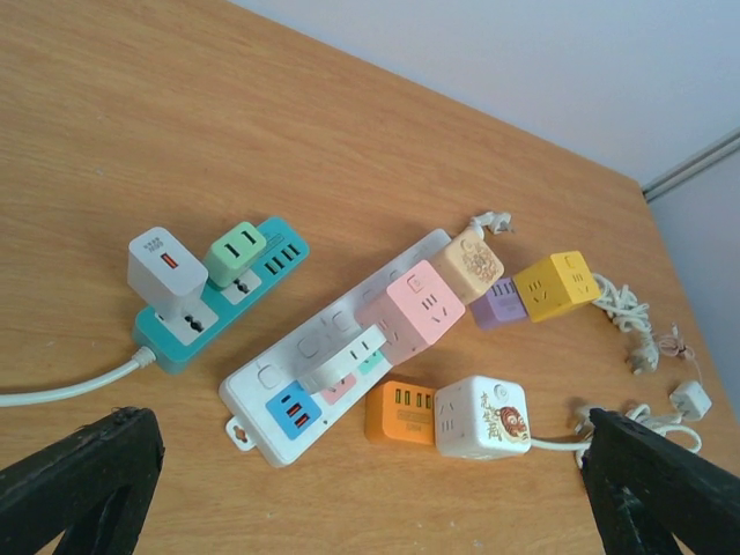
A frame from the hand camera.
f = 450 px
Q: Using column numbers that increase to the right, is the column of the white plug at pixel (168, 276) the smaller number compared with the yellow cube at pixel (559, 283)?
A: yes
Q: Taking horizontal pixel position as a number rising toward the right, does the white plug score lower than the yellow cube at pixel (559, 283)?
A: yes
Q: Suppose a depth-based mist overlay is applied to the picture. Which of the white plug or the yellow cube at pixel (559, 283) would be hidden less by the mist?
A: the white plug
Q: Suppose a radar at the camera lens pinged once. Would the echo off the yellow cube at pixel (559, 283) arrive before the echo off the white plug?
A: no
